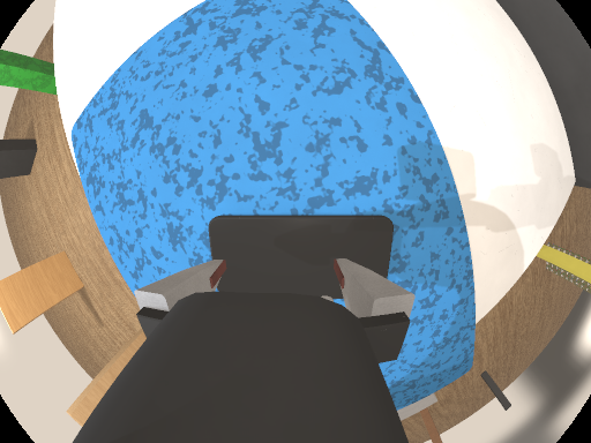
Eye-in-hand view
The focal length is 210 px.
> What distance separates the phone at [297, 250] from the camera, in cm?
17.2
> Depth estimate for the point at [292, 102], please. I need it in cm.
15.5
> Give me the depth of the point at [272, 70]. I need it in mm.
149
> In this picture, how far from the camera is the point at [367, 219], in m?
0.165
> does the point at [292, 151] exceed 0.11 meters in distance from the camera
Yes.
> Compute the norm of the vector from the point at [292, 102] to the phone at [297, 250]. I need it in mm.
122
